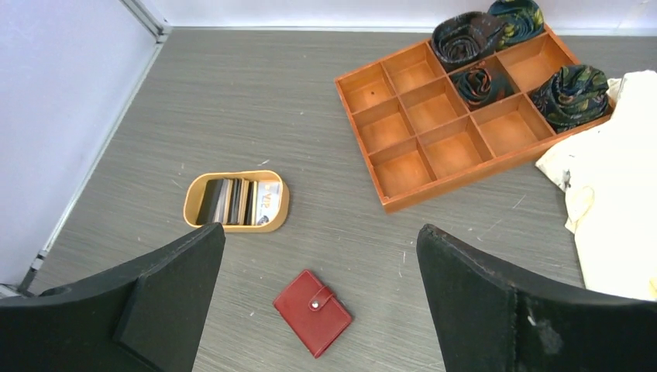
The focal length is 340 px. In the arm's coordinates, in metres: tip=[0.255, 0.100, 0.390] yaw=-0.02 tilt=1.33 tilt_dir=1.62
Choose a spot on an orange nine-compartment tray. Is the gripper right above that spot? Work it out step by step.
Orange nine-compartment tray: at (454, 150)
Going straight down, the gripper lands at: (395, 312)
Gap right in the image ≈ 0.117 m
Gap up in the image ≈ 0.237 m
Image right, in the arm's axes = (cos(yaw), sin(yaw)) = (cos(-0.02), sin(-0.02)) = (1.000, -0.020)
Image up, in the arm's axes = (-sin(yaw), cos(yaw)) = (0.020, 1.000)
Move = gap right · image right + gap up · image up = 0.117 · (1.000, -0.020) + 0.237 · (0.020, 1.000) = (0.122, 0.235) m
Target = tip + move = (0.255, 0.100) + (0.122, 0.235) = (0.377, 0.335) m
Distance to move = √(0.122² + 0.235²) = 0.265 m
Lined up (within 0.02 m)? 0.265 ≥ 0.02, so no
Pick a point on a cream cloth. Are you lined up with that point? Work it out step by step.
Cream cloth: at (612, 201)
Going straight down, the gripper lands at: (395, 312)
Gap right in the image ≈ 0.282 m
Gap up in the image ≈ 0.114 m
Image right, in the arm's axes = (cos(yaw), sin(yaw)) = (cos(-0.02), sin(-0.02)) = (1.000, -0.020)
Image up, in the arm's axes = (-sin(yaw), cos(yaw)) = (0.020, 1.000)
Move = gap right · image right + gap up · image up = 0.282 · (1.000, -0.020) + 0.114 · (0.020, 1.000) = (0.284, 0.108) m
Target = tip + move = (0.255, 0.100) + (0.284, 0.108) = (0.539, 0.208) m
Distance to move = √(0.284² + 0.108²) = 0.304 m
Lined up (within 0.02 m)? 0.304 ≥ 0.02, so no
